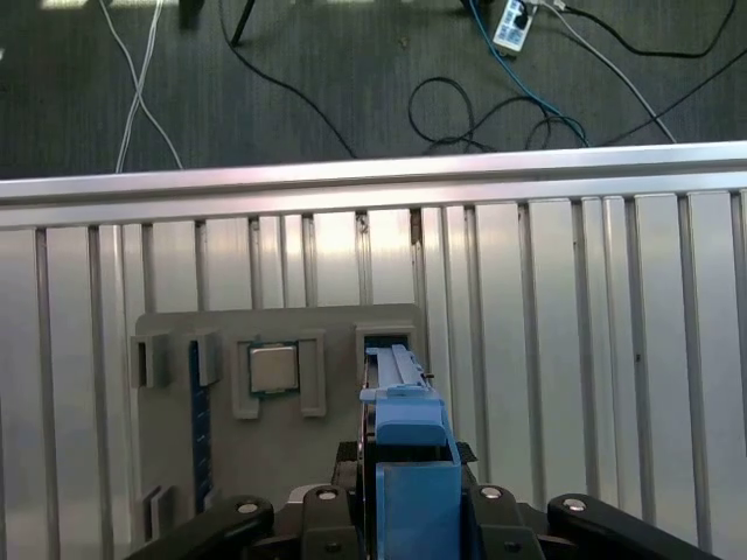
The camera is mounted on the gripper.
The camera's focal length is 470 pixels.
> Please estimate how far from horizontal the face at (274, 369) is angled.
About 8 deg.
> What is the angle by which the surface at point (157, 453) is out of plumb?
About 83 deg.
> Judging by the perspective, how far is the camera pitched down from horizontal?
About 88 deg.
